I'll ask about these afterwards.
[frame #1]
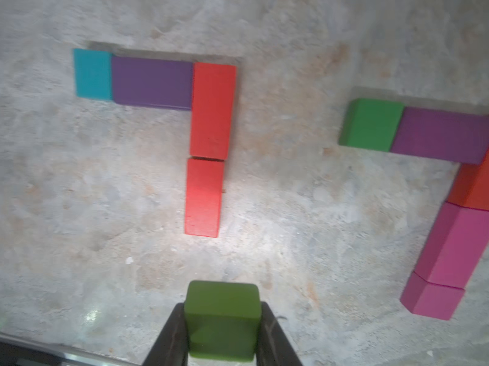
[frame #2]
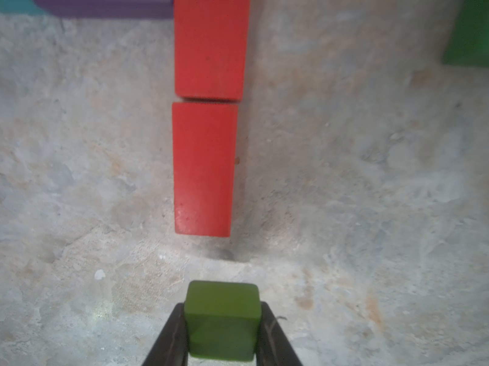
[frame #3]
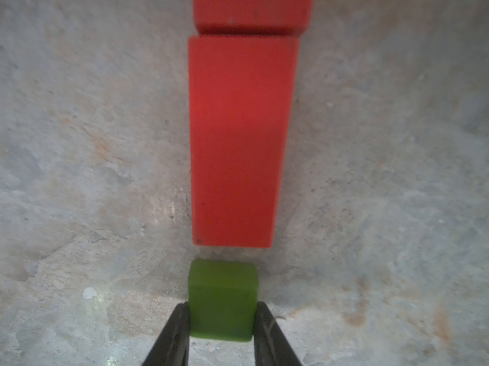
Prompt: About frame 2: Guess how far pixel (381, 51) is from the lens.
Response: ~10.2 cm

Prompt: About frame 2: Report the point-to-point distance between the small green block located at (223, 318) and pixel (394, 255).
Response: ~10.6 cm

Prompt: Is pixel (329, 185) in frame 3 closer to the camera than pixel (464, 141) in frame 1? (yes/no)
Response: Yes

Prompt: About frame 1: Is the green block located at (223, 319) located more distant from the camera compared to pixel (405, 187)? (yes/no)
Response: No

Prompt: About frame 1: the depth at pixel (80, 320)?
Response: ~20.8 cm

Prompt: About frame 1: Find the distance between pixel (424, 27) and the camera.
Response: ~15.9 cm

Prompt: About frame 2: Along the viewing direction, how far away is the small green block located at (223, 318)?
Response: ~7.6 cm

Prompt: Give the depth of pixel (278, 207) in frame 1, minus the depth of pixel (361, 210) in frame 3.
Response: 9.3 cm

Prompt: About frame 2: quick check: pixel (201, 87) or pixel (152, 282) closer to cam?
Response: Pixel (201, 87)

